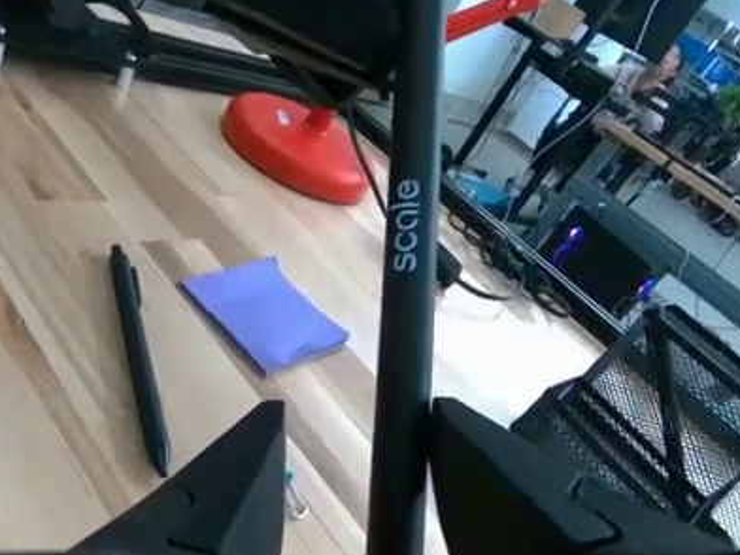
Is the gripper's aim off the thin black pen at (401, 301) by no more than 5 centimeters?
Yes.
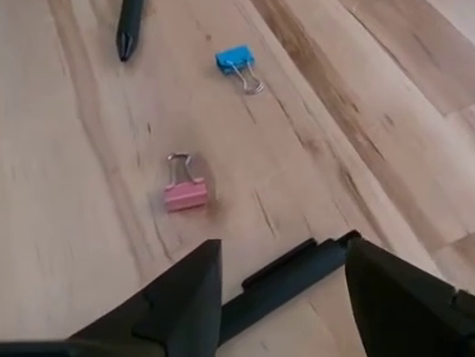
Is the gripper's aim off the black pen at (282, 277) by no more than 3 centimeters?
Yes.
